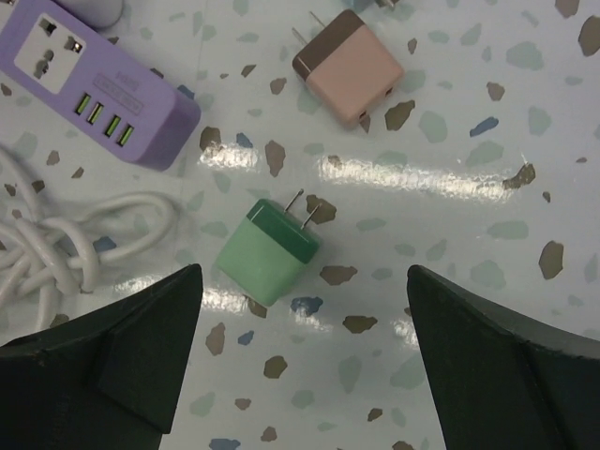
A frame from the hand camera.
Operator: distance gripper fingertips→the green plug at pixel (270, 248)? Report lengths in cm. No need to be exact.
Robot: About 5 cm.
Operator: distance gripper fingertips→the purple power strip at pixel (94, 84)? Report lengths in cm. No need to be exact.
Robot: About 16 cm.
